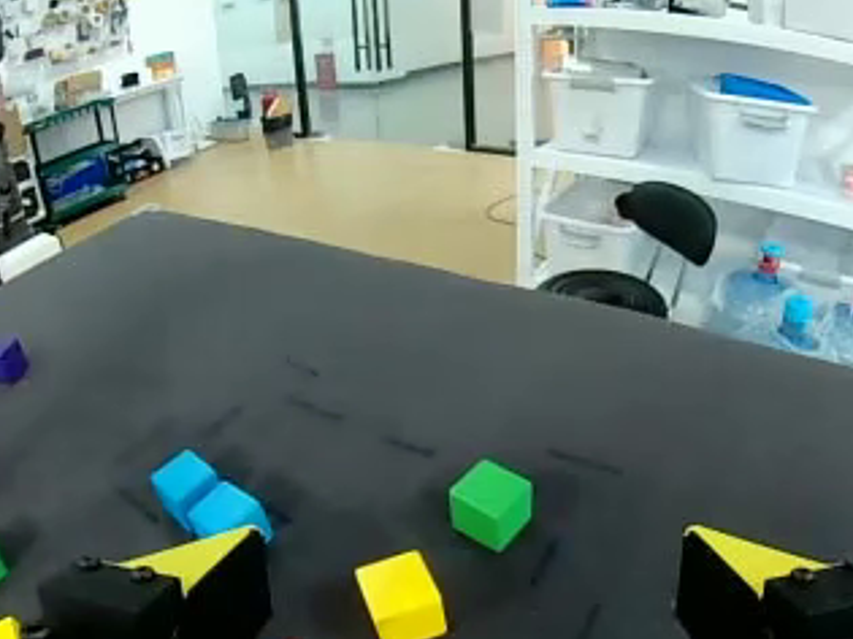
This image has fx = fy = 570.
**If this photo were printed on clear film and viewed from the front, would the green cube at (491, 496) be on the left or right of the blue cube at (185, 477)?
(A) right
(B) left**
(A) right

**Which edge should a side-to-side scan start from, left or right, if the green cube at (491, 496) is meant to come ahead of the blue cube at (185, 477)?
(A) left
(B) right**
(B) right

